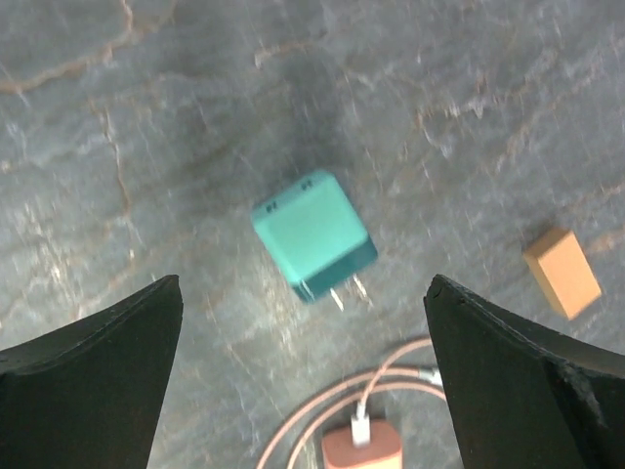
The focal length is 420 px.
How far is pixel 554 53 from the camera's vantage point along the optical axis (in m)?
0.213

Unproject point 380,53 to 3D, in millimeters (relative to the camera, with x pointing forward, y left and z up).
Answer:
(191, -31, 82)

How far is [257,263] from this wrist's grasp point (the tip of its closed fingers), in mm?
59

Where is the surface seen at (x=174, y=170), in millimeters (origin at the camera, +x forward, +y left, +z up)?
(182, 60, 28)

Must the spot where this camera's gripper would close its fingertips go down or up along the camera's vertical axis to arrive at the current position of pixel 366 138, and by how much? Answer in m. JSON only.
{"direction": "up", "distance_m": 0.063}

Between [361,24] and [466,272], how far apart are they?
14.0cm

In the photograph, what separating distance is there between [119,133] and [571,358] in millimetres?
172

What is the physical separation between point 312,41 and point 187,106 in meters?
0.061

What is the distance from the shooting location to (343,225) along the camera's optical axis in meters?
0.181

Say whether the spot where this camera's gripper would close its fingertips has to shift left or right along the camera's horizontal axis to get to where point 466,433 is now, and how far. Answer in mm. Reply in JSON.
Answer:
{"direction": "right", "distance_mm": 44}

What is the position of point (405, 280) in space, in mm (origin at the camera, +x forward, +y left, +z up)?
(228, -50, -25)

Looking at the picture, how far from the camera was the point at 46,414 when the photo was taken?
0.071 metres

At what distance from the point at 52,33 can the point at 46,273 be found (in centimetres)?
9.7

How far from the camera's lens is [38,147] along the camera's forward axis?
167 millimetres

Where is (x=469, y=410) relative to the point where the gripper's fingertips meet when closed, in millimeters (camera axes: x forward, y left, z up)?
(-39, -44, -29)

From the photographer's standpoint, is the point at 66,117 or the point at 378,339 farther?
the point at 378,339

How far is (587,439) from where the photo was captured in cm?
6.5

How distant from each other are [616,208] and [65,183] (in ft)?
0.964

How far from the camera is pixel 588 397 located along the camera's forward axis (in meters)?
0.064

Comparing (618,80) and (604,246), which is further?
(604,246)

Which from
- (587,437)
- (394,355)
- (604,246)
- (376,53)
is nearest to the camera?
(587,437)

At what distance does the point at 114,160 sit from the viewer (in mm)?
175

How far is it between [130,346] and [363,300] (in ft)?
0.461

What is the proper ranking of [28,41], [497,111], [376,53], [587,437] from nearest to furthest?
[587,437], [28,41], [376,53], [497,111]

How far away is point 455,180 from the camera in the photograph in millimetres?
218

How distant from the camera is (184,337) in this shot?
0.672ft

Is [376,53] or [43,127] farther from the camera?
[376,53]
